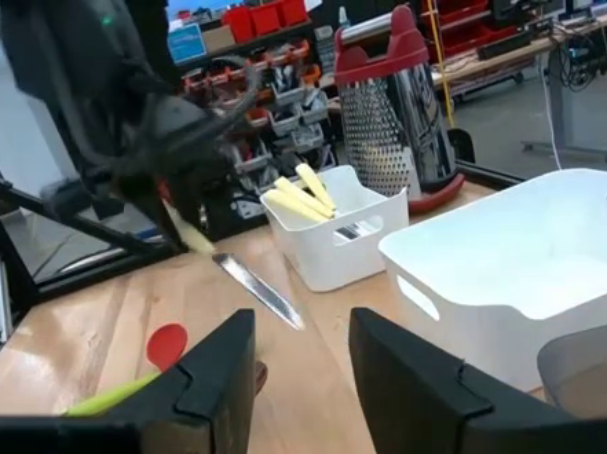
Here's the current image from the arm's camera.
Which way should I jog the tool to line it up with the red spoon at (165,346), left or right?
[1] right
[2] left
2
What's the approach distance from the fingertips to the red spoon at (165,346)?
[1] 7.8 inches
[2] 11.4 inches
2
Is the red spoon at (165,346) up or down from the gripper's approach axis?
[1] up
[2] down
2
